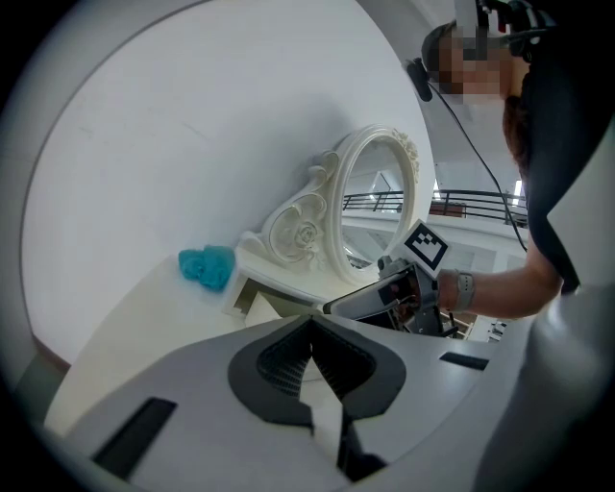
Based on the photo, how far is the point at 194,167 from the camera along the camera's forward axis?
0.750ft

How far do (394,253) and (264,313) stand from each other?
19.9 centimetres

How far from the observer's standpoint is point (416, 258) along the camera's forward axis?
14.9cm

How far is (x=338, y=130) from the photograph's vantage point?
0.384 meters

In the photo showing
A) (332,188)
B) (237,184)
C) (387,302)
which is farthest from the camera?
(332,188)

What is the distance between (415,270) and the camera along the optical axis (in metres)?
0.145

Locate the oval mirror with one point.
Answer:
(375, 202)

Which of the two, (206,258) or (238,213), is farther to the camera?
(238,213)

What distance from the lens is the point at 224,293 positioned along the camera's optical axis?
0.218 metres

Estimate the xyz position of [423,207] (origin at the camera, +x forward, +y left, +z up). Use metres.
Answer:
(0.753, -0.724, 0.238)

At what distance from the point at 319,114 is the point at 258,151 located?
23.0 cm

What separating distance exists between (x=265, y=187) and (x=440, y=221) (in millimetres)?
3042

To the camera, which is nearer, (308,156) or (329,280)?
(308,156)

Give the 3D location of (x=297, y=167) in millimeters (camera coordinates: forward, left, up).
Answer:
(348, 26, 200)

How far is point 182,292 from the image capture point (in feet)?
0.708

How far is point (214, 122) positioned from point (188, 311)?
394 mm

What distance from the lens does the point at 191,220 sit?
24.7cm

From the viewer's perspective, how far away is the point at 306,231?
13.14 inches
